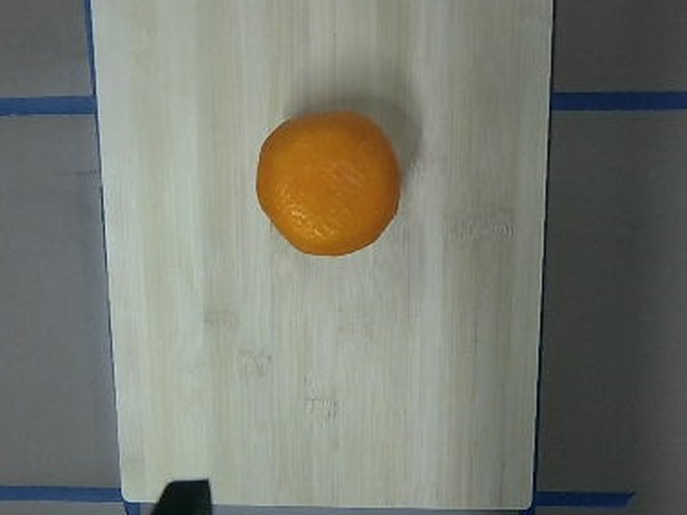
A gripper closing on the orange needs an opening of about 6.9 centimetres.
